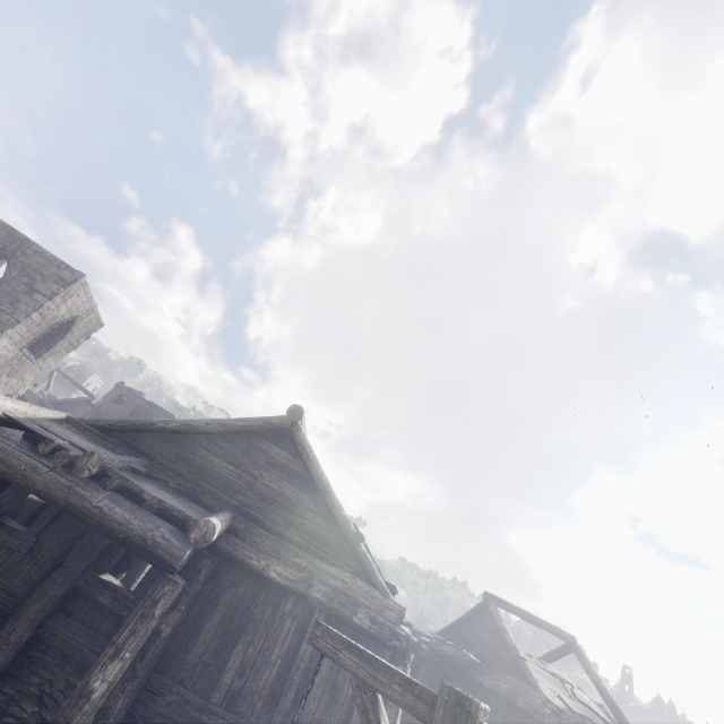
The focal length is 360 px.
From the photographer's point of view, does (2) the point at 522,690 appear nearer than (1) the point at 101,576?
No

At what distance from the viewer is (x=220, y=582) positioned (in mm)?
7605

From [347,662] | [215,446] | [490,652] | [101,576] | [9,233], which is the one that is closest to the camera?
[347,662]

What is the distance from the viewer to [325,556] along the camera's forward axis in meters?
8.39

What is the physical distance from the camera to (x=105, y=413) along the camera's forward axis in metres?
31.6

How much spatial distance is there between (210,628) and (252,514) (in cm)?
219

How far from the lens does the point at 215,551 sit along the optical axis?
7852 millimetres

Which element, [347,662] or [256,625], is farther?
[256,625]

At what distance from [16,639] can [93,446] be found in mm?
3273

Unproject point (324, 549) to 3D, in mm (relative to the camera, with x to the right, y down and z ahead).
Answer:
(-883, 4364, 8438)

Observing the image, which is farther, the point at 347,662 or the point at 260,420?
the point at 260,420

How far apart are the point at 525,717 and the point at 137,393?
1363 inches

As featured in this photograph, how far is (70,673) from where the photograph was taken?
6367mm

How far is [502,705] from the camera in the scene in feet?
46.9

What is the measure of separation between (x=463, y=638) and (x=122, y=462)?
1951 centimetres

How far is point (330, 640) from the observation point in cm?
318

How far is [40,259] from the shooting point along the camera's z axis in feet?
61.8

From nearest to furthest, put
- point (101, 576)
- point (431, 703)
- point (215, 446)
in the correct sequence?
point (431, 703), point (101, 576), point (215, 446)

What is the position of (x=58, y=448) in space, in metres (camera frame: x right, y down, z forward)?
(-5.30, 1.51, 6.32)

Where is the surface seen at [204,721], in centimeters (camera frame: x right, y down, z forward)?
(-283, 643, 648)

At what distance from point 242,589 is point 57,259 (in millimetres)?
20596

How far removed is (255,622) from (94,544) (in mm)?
3531

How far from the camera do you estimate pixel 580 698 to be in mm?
14211
